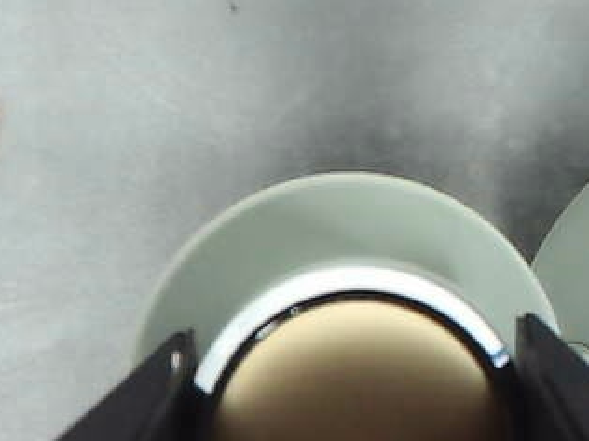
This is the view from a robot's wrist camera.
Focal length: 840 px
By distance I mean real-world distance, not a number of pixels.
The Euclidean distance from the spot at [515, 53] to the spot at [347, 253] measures thirty centimetres.
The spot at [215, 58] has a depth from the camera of thirty-nine centimetres.
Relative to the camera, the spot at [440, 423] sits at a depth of eleven centimetres.
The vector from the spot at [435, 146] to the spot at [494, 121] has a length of three centimetres.
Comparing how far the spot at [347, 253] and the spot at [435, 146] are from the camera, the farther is the spot at [435, 146].
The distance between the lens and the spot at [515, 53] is thirty-nine centimetres.
